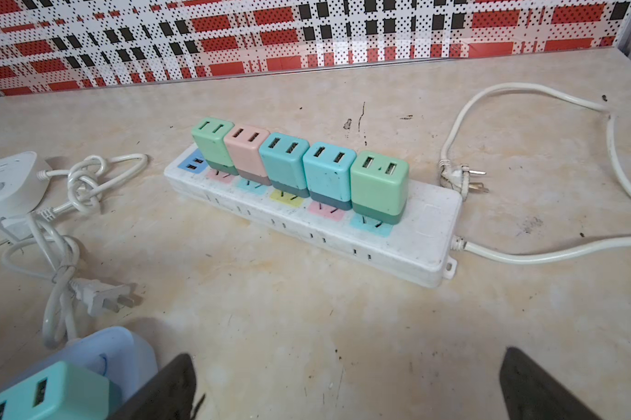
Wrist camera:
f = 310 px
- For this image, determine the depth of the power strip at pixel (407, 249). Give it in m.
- 0.233 meters
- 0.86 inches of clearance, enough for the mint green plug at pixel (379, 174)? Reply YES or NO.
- NO
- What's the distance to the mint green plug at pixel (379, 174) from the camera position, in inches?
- 8.7 inches
